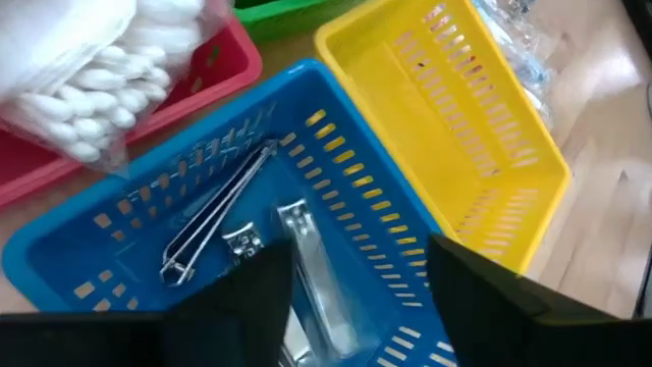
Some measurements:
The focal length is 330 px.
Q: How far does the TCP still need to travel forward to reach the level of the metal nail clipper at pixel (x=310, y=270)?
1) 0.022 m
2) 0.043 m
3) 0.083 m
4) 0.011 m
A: 2
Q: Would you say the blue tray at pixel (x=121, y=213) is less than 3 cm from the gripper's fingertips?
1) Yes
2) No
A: 2
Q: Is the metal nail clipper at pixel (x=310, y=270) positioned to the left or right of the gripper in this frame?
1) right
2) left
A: 2
